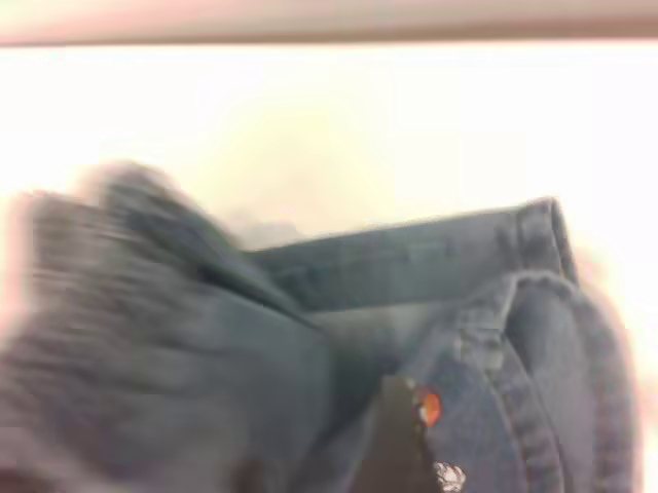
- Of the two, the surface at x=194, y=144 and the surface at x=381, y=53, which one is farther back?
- The surface at x=194, y=144.
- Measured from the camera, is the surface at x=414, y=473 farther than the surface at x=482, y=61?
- No.
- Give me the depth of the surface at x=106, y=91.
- About 47.6 cm.
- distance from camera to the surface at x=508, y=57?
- About 32.3 cm.
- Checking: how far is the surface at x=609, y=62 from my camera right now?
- About 29.5 cm.
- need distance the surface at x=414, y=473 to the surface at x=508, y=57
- About 28.1 cm.
